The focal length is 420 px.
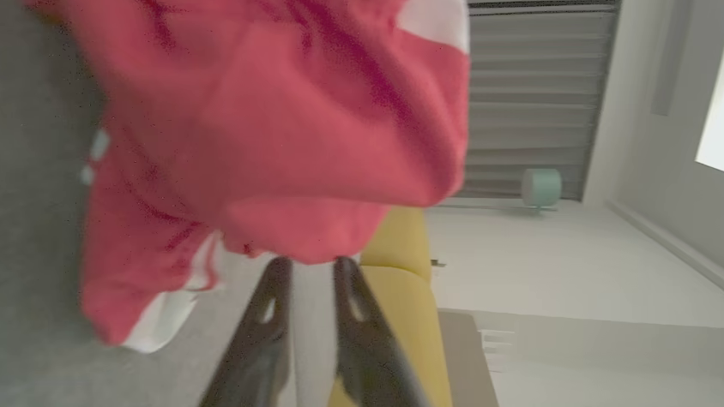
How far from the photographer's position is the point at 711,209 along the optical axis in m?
2.683

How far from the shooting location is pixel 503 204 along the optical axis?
3.659 meters

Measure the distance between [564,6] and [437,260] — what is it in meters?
2.243

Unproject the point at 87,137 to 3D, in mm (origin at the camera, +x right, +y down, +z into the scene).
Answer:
(-95, -23, 136)

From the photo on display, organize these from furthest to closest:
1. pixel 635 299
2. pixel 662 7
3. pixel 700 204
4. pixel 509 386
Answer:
pixel 662 7, pixel 700 204, pixel 635 299, pixel 509 386

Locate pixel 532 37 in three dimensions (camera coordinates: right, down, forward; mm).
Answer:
(1290, -1269, 3469)

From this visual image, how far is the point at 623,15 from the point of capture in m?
3.322

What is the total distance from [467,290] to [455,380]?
2.398ft

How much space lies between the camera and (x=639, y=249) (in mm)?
2844

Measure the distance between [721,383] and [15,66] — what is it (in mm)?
2697

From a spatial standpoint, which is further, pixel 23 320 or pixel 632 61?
pixel 632 61

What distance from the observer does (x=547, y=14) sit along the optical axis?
3.416 m

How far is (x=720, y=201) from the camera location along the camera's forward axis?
8.555ft

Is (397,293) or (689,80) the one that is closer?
(397,293)

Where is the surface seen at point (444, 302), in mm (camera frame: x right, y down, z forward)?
(408, 493, 2122)

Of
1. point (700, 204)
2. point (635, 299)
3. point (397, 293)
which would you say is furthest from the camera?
point (700, 204)

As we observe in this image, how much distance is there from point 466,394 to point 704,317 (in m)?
1.355

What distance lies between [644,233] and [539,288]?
1.324 metres

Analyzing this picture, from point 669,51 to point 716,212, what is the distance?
4.107 ft

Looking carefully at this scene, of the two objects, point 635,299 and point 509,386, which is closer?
point 509,386

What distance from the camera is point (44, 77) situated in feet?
0.392

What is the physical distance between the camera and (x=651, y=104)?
11.036 feet

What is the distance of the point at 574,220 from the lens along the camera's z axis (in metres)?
3.324
